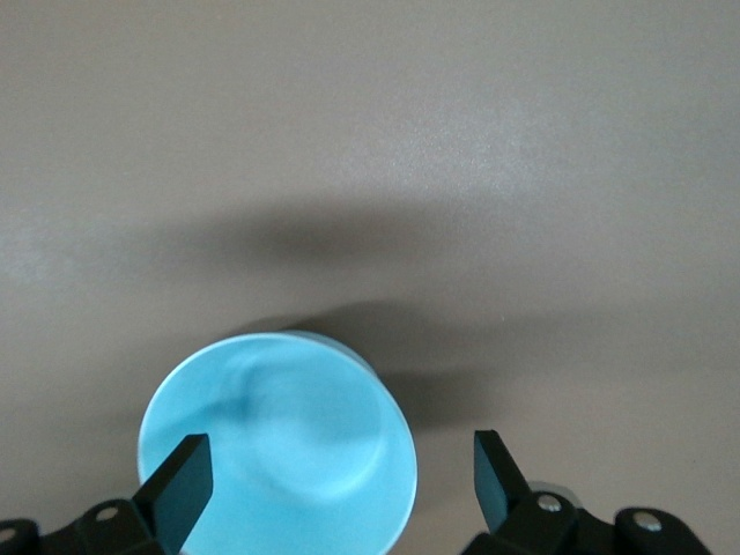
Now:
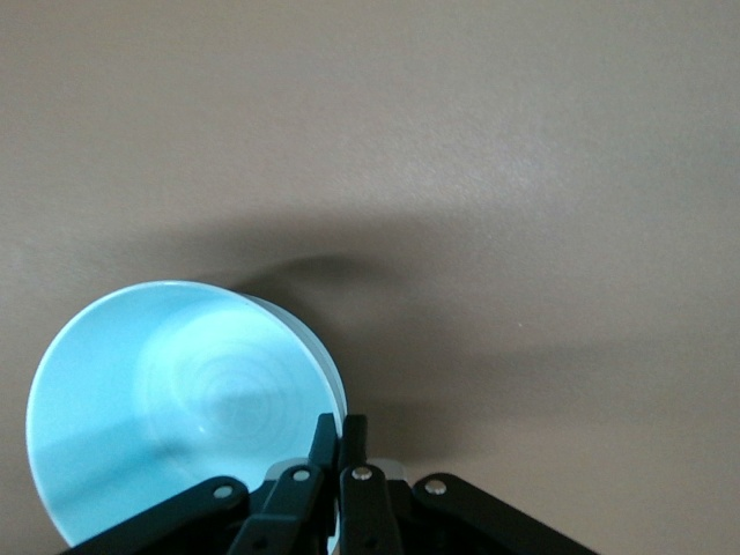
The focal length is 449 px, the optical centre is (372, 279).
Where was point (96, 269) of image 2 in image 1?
[142, 272]
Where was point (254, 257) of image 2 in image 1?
[277, 259]
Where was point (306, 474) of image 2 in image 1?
on the gripper
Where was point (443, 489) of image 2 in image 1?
on the gripper
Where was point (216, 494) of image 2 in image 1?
on the gripper
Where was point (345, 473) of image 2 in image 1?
on the gripper
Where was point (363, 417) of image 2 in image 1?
on the gripper
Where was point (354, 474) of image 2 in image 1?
on the gripper
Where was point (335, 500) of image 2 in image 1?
on the gripper
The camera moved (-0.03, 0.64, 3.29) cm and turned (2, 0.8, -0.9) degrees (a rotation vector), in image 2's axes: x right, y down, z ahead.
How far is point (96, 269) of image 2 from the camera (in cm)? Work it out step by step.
Same point in image 1: (142, 272)
Lens distortion: small
Without the rotation = (142, 272) rotated by (-2, -0.8, 0.9) degrees = (134, 284)
Parallax in x = 134 − 96 = 38 px
Pixels from centre = 134 − 372 = -238 px
Depth = (focal length × move right − pixels from centre × move ahead) ÷ parallax = (449 × (-0.03) − (-238) × 3.29) ÷ 38 = (-13.47 − (-783.02)) ÷ 38 = 769.55 ÷ 38 = 20.3 cm
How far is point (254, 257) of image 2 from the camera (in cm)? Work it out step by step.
Same point in image 1: (277, 259)
Lens distortion: small
Without the rotation = (277, 259) rotated by (-2, -0.8, 0.9) degrees = (271, 273)
Parallax in x = 271 − 254 = 17 px
Pixels from centre = 271 − 372 = -101 px
Depth = (focal length × move right − pixels from centre × move ahead) ÷ parallax = (449 × (-0.03) − (-101) × 3.29) ÷ 17 = (-13.47 − (-332.29)) ÷ 17 = 318.82 ÷ 17 = 18.8 cm
